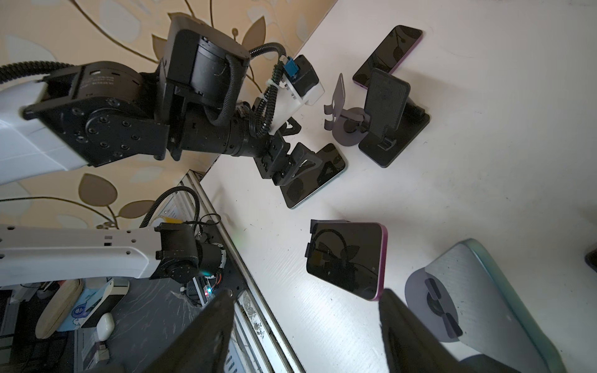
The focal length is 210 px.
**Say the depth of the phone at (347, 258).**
24.1 cm

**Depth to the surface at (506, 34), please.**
35.0 cm

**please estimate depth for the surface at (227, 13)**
51.1 cm

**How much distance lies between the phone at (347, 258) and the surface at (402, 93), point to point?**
21.4 cm

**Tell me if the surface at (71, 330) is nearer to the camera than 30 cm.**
nope

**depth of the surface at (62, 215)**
52.4 cm

